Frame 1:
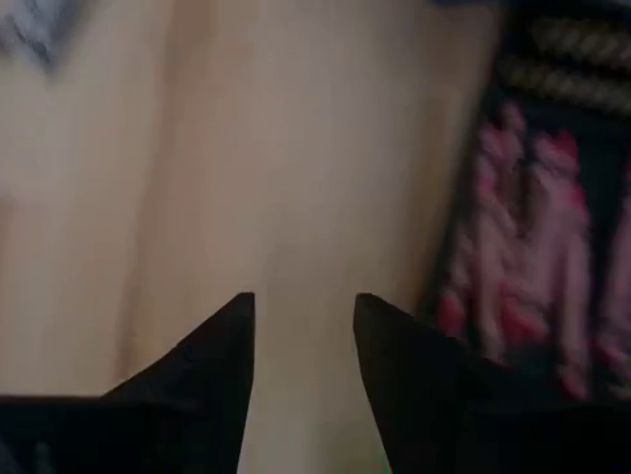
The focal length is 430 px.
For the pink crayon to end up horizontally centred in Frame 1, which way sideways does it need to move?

Left.

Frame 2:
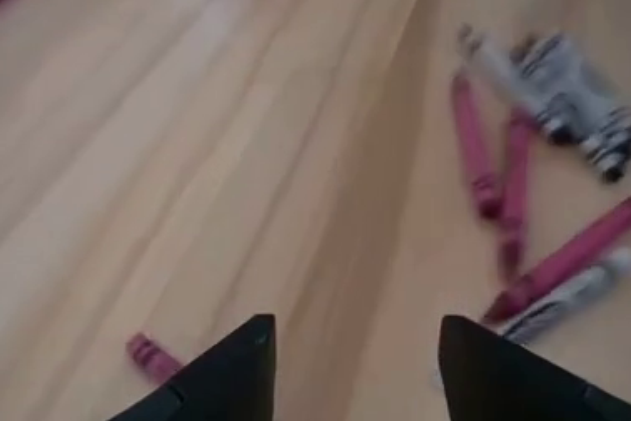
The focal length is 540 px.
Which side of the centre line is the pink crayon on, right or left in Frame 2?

Right.

